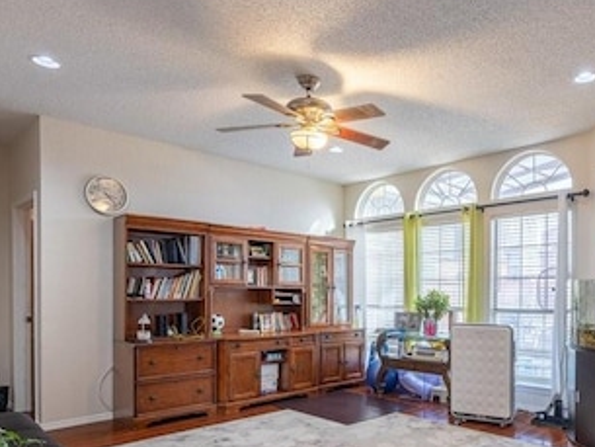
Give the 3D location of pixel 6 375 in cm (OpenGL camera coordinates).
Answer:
(-290, -164, -558)

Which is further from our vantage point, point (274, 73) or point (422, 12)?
point (274, 73)

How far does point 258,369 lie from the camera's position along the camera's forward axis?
17.2 feet

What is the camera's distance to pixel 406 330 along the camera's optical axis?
17.8 feet

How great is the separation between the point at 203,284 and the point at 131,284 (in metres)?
0.65

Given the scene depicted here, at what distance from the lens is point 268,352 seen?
5389 millimetres

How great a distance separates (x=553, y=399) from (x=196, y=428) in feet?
11.1

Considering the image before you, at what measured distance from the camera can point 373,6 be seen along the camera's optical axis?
8.94ft

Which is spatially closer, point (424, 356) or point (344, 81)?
point (344, 81)

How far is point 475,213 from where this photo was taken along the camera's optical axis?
515cm

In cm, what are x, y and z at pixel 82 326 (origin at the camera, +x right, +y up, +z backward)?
(-192, -102, -496)

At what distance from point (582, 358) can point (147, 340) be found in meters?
3.91

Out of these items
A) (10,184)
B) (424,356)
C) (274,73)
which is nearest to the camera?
(274,73)

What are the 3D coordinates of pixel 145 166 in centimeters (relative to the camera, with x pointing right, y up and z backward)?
(-144, 51, -551)

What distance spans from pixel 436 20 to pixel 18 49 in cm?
262

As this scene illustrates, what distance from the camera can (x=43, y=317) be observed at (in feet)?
15.6

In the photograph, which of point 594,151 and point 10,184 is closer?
point 594,151

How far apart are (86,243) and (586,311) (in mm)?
4582

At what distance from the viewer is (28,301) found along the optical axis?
18.4 ft

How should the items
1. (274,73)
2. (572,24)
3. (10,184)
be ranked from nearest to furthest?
(572,24), (274,73), (10,184)

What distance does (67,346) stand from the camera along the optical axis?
15.9ft

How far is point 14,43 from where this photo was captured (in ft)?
11.9

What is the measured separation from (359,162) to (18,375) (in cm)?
424
